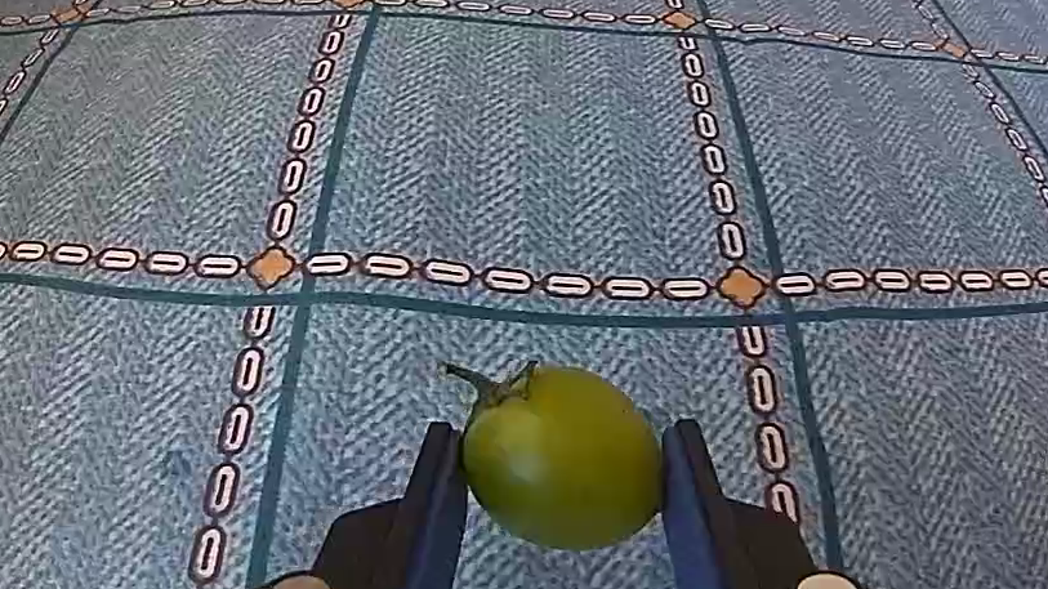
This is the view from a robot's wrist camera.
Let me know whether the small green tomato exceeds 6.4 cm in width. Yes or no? No
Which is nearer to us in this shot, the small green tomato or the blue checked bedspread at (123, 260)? The small green tomato
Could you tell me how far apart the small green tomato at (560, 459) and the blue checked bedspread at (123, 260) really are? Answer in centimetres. ~15.4 cm
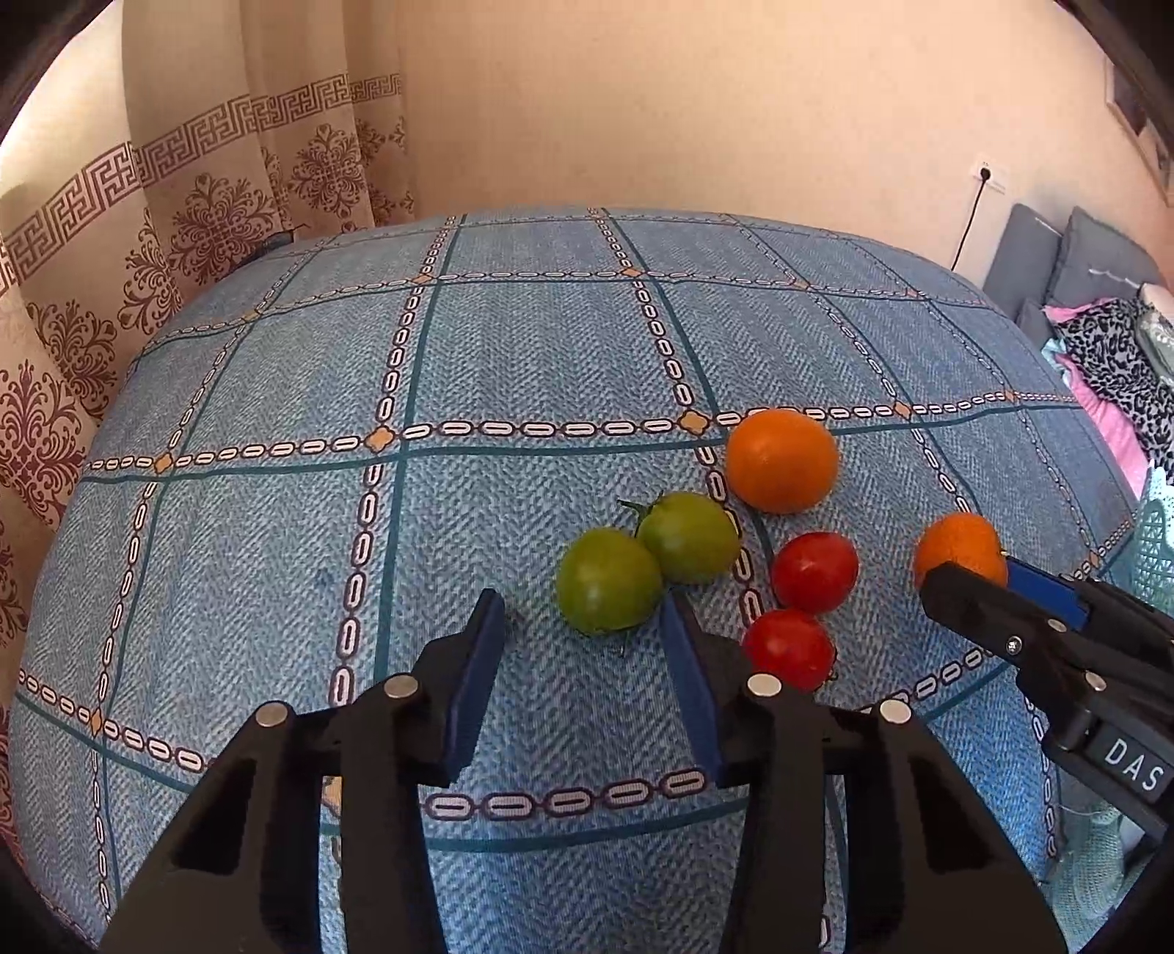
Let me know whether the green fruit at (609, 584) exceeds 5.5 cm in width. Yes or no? No
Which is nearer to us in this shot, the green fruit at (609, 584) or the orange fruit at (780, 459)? The green fruit
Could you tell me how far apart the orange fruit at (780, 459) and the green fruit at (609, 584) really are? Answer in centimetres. ~7.1 cm
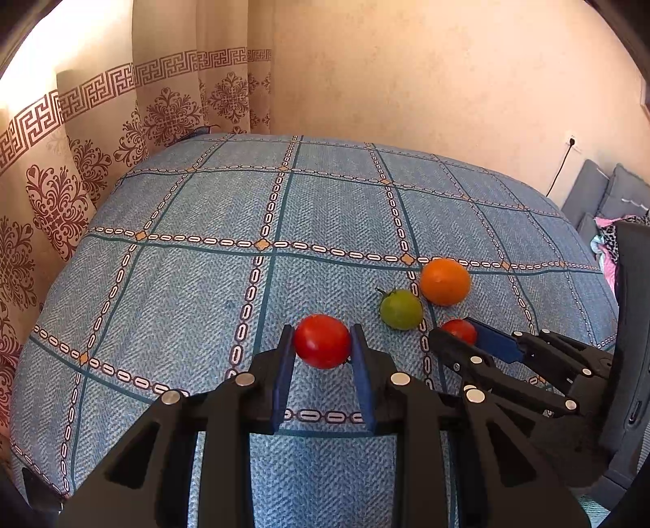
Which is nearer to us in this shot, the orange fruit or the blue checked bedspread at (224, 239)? The orange fruit
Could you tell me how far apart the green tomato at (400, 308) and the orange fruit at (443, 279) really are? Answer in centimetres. ~4.3 cm
